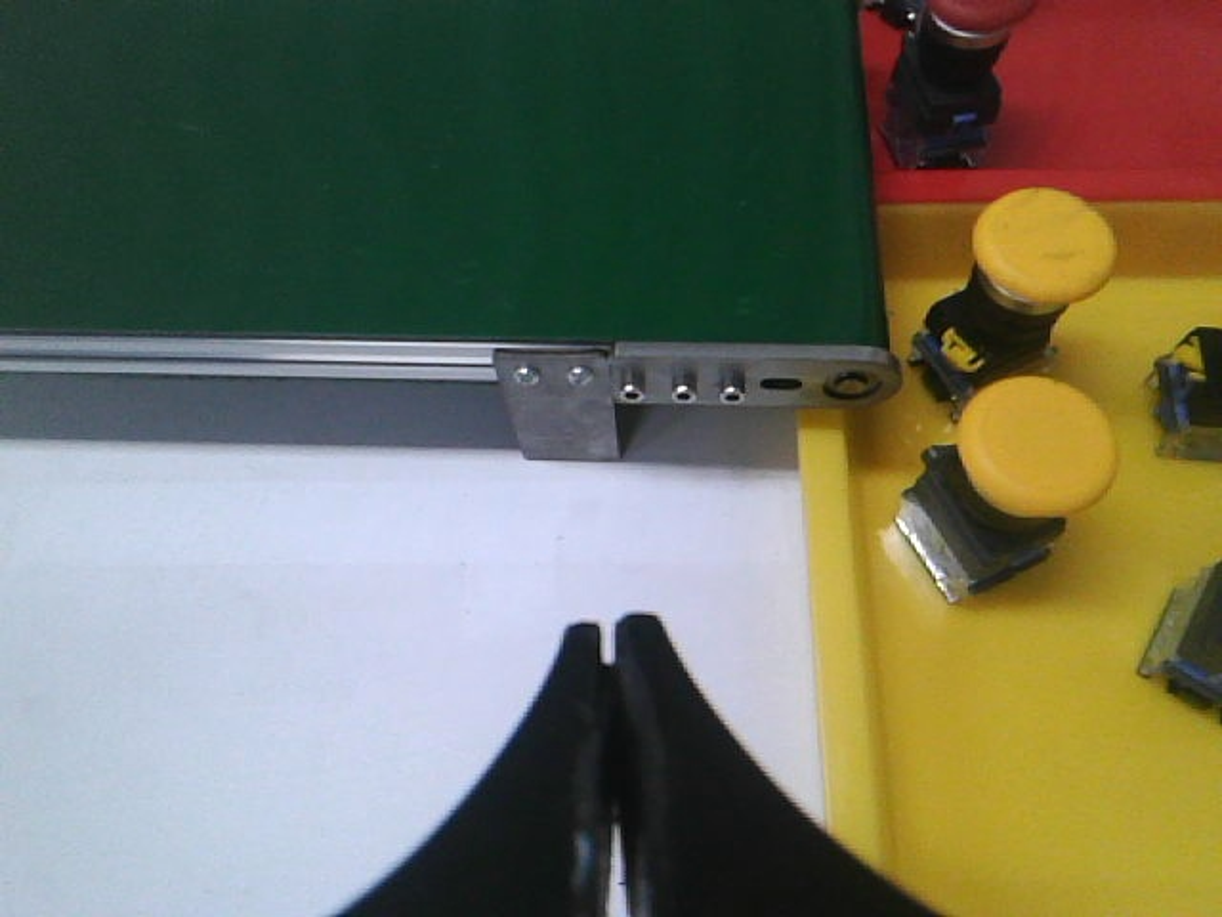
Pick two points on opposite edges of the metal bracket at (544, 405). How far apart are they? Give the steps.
Real size: about 3.3 cm
Endpoints: (506, 405), (613, 405)
Apparent size = 613 - 506 = 107 px
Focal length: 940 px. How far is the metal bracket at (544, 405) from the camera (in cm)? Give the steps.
Distance = focal length * real size / apparent size = 940 * 3.3 / 107 = 29.0 cm
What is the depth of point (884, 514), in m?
0.31
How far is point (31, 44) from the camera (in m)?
0.33
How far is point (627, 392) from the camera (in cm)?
27.4
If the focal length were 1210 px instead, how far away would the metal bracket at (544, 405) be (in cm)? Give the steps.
Distance = focal length * real size / apparent size = 1210 * 3.3 / 107 = 37.3 cm
